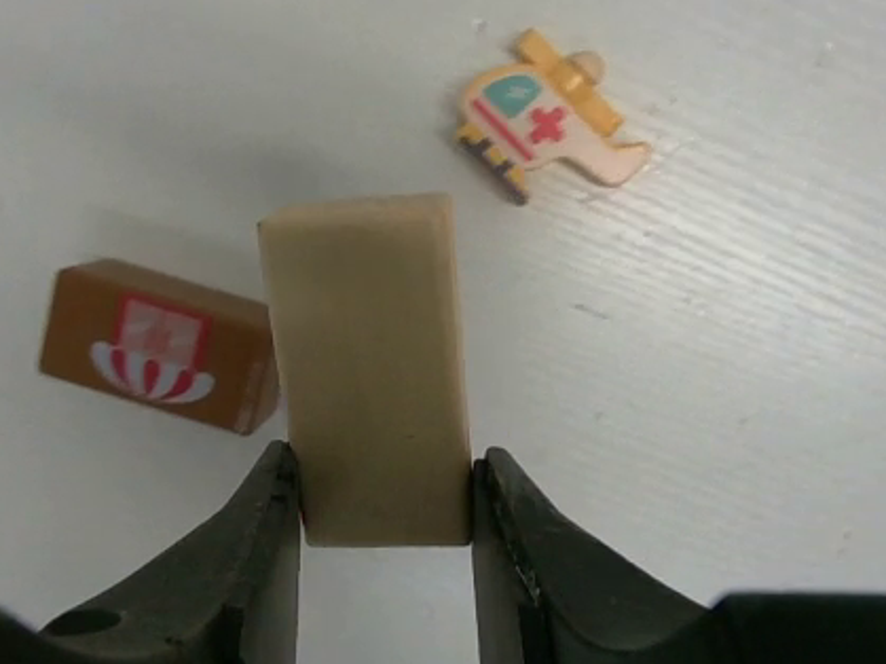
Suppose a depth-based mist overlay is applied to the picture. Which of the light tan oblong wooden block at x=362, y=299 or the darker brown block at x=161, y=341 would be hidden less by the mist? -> the light tan oblong wooden block
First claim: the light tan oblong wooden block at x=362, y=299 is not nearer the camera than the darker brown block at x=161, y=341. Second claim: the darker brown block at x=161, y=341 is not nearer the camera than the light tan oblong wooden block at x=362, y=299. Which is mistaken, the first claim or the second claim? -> the first claim
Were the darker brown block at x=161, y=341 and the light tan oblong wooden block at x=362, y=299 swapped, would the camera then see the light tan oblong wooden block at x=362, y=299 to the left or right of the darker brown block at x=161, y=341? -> left
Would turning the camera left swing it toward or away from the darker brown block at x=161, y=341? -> toward
